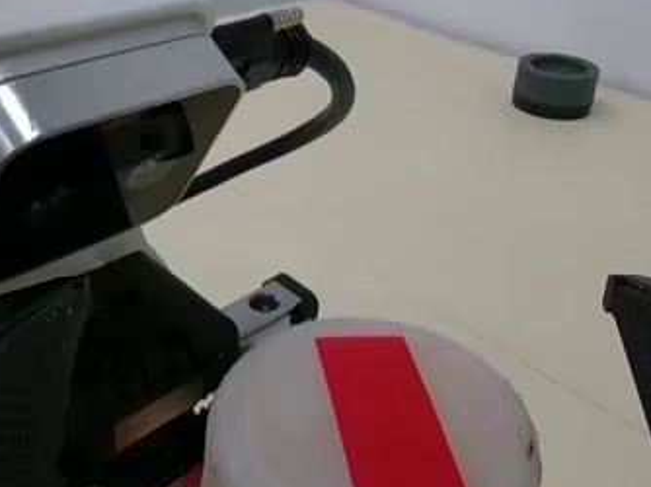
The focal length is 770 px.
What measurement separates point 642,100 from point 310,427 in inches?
24.94

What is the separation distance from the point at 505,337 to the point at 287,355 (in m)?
0.286

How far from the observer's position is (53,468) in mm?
82

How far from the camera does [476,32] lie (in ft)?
2.471

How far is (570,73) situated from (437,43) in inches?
6.43

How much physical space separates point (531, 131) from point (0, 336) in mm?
554

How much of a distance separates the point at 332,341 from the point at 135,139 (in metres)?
0.039

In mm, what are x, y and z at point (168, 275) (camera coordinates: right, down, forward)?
(-33, 7, 157)

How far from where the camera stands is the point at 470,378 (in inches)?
3.99

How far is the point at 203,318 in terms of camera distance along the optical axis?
15.1 centimetres

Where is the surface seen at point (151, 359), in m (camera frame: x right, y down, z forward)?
(-0.033, 0.022, 0.141)

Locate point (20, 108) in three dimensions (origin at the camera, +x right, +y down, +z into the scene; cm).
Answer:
(-3.8, -1.7, 9.2)

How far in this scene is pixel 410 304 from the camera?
0.391 meters

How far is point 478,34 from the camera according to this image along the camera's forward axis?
0.752 metres

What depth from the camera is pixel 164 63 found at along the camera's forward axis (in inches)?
4.15

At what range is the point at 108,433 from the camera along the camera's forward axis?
0.128 m

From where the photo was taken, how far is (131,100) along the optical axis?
0.099 meters
